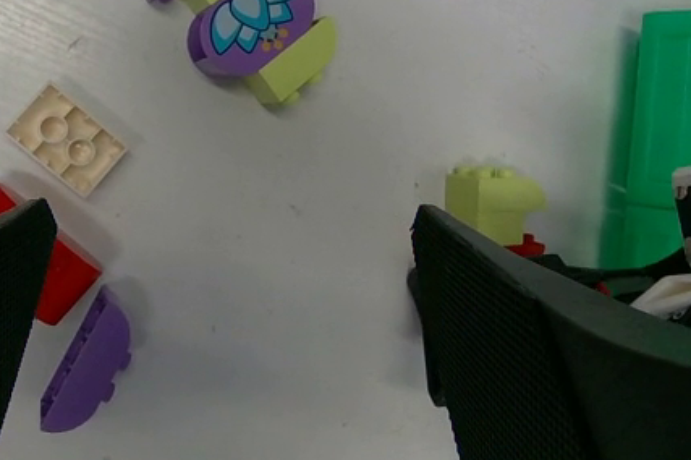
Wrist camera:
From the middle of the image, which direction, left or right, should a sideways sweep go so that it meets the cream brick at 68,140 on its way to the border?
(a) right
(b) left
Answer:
(b) left
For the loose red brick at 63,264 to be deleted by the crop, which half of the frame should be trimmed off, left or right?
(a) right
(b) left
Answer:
(b) left
